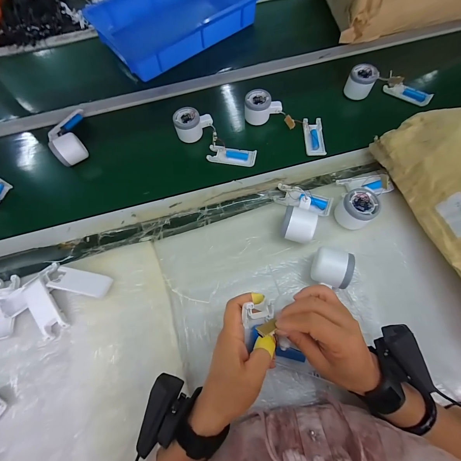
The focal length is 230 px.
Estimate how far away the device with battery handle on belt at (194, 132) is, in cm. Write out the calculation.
Opposite edges: (176, 110), (251, 167)
Physical size: about 20.6 cm
Size in the image = sqrt((251 - 176)^2 + (167 - 110)^2) = 94 px
Depth = focal length * physical size / size in the image = 230 * 20.6 / 94 = 50.4 cm
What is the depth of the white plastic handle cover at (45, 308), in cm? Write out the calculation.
Opposite edges: (26, 285), (54, 337)
Physical size: about 9.8 cm
Size in the image = sqrt((54 - 26)^2 + (337 - 285)^2) = 59 px
Depth = focal length * physical size / size in the image = 230 * 9.8 / 59 = 38.2 cm
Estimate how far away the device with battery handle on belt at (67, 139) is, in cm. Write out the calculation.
Opposite edges: (72, 112), (72, 166)
Physical size: about 12.3 cm
Size in the image = 166 - 112 = 54 px
Depth = focal length * physical size / size in the image = 230 * 12.3 / 54 = 52.4 cm
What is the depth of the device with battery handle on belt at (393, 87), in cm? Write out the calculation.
Opposite edges: (344, 86), (433, 94)
Physical size: about 21.1 cm
Size in the image = sqrt((433 - 344)^2 + (94 - 86)^2) = 89 px
Depth = focal length * physical size / size in the image = 230 * 21.1 / 89 = 54.5 cm
